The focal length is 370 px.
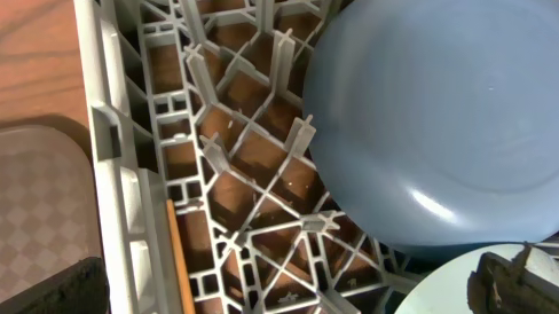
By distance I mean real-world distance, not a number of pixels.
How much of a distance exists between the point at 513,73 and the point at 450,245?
0.336ft

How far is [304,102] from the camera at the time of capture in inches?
9.54

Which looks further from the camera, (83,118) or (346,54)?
(83,118)

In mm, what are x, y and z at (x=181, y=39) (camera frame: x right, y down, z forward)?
(-78, -93, 295)

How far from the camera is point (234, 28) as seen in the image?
30.5 centimetres

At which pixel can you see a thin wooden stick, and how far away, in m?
[182, 280], 0.253 m

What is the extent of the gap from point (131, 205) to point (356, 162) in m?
0.127

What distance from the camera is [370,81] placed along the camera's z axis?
0.677ft

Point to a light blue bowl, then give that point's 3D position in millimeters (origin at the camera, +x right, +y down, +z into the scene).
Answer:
(458,96), at (98, -33, 201)

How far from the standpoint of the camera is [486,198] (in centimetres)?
19.6

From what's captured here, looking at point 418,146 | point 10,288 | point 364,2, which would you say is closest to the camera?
point 418,146

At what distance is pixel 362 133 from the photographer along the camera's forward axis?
20.6 cm

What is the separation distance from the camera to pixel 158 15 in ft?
0.966

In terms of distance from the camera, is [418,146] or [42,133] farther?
[42,133]

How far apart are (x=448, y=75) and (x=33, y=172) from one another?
29.2 centimetres

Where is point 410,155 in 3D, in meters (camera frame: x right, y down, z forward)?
(0.070, -0.001, 0.197)

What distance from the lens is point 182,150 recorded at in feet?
0.928

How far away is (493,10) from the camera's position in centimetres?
21.0
